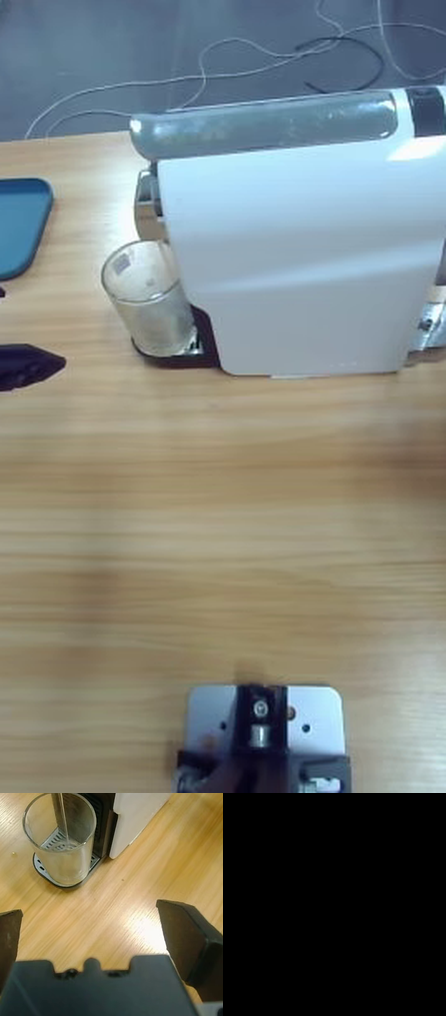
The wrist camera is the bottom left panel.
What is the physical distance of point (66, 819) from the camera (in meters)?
0.227

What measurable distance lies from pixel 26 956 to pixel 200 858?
321 mm

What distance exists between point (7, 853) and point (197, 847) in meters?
0.317

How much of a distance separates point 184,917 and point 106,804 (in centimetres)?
14.3

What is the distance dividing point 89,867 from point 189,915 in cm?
18.7

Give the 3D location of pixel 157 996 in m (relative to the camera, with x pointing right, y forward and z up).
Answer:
(0.012, 0.046, -0.025)

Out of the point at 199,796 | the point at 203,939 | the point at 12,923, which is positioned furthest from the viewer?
the point at 199,796

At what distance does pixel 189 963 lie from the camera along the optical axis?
87mm

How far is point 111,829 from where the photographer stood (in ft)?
0.723

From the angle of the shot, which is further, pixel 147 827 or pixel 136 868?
pixel 147 827

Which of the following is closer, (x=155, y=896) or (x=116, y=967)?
(x=116, y=967)

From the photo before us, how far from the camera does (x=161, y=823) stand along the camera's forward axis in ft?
1.094

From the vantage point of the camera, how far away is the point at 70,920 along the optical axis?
0.256 meters

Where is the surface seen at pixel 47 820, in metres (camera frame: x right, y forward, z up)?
(-0.079, 0.215, 0.103)

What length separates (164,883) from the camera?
0.299 meters

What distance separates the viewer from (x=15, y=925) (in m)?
0.104

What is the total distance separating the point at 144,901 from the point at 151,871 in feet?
0.171

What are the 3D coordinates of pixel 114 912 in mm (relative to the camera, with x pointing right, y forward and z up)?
(5, 271, -12)

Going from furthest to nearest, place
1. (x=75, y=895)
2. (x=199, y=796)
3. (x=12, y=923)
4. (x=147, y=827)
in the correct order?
(x=199, y=796) → (x=147, y=827) → (x=75, y=895) → (x=12, y=923)

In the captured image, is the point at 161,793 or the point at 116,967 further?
the point at 161,793

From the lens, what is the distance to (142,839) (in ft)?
1.043

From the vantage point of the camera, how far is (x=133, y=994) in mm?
46

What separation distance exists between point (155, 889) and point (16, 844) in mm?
239
